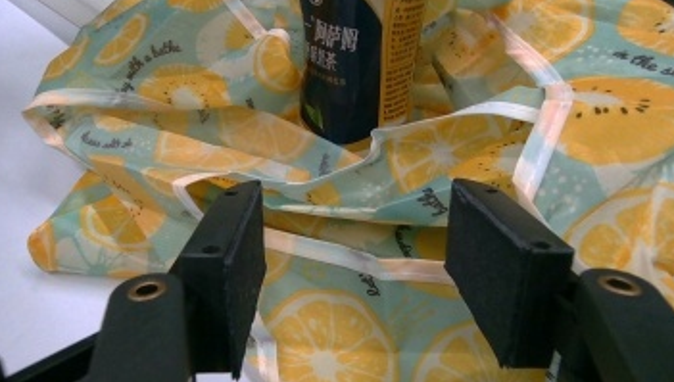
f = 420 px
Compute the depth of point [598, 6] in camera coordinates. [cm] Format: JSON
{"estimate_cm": 15.3}
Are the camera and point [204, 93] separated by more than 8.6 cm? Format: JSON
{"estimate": true}
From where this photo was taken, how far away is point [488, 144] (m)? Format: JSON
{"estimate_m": 0.152}
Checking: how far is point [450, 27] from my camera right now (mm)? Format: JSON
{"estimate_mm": 186}
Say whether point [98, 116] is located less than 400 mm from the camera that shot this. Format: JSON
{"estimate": true}
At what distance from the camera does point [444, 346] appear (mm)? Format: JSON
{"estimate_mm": 140}
